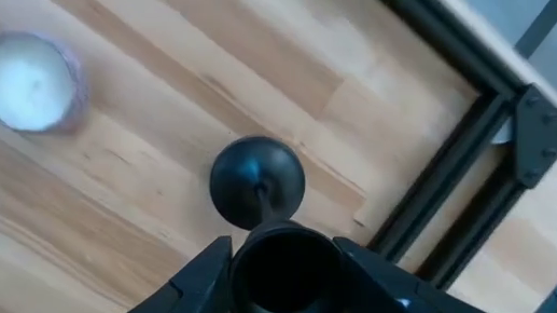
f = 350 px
> Ignoring left-right and up-down, how far ahead of the fingers along the tool axis is the black frame rail at (512, 99)?
7.3 in ahead.
> What left-right and up-down translation of the end effector aligns it with the black frame rail at (512, 99), leaving depth alone?
Slide 7.6 in to the right and 1.0 in up.
